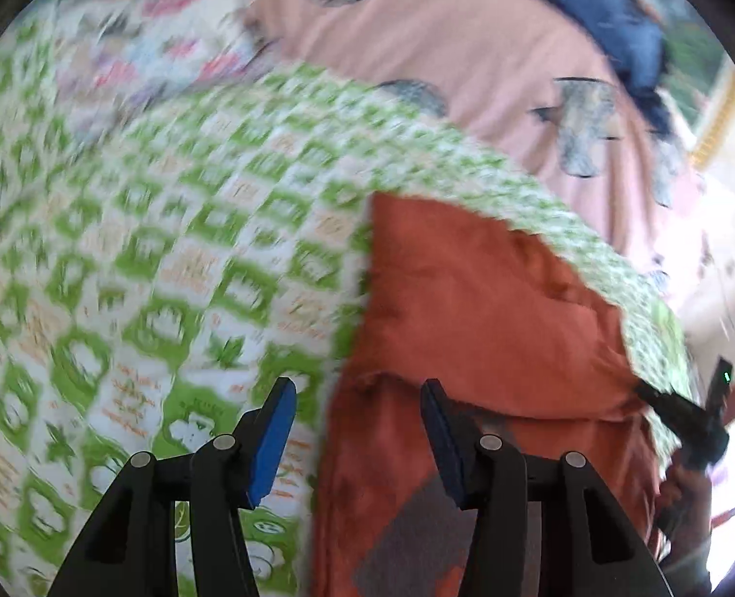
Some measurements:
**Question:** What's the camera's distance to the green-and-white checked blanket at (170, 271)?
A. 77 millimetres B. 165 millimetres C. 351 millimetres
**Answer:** B.

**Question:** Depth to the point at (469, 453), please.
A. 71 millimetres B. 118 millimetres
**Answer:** A.

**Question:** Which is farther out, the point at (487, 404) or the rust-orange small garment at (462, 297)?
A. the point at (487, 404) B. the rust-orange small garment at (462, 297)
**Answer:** B.

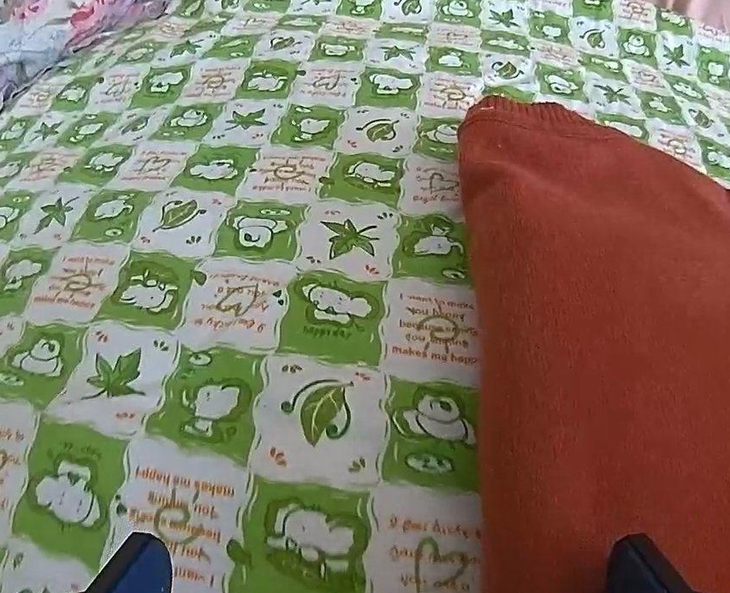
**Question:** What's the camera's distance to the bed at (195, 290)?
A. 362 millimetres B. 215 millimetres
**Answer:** B.

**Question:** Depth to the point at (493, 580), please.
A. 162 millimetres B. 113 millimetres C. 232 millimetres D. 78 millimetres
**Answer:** B.

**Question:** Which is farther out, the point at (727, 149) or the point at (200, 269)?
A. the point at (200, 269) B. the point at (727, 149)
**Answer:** B.

